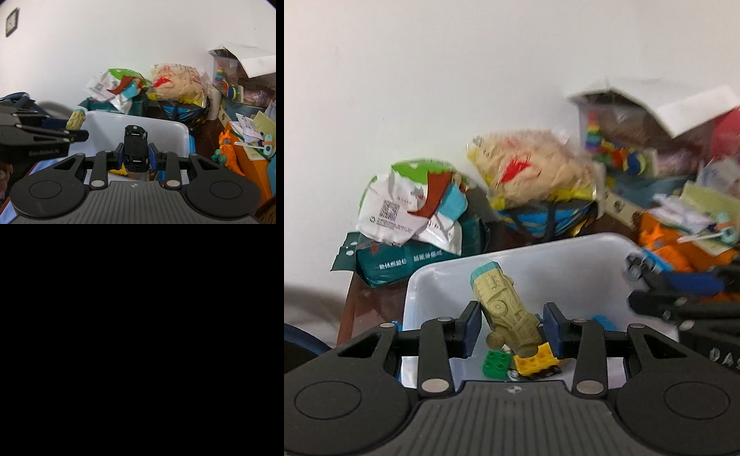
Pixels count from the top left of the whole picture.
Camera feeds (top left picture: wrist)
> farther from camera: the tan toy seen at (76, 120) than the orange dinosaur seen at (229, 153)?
no
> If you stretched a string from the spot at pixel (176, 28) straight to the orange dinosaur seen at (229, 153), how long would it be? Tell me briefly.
About 59.5 cm, straight-line.
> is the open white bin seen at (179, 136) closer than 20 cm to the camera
no
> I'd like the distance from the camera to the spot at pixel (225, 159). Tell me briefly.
About 28.5 cm.
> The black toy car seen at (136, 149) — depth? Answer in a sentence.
It's about 13.0 cm away.
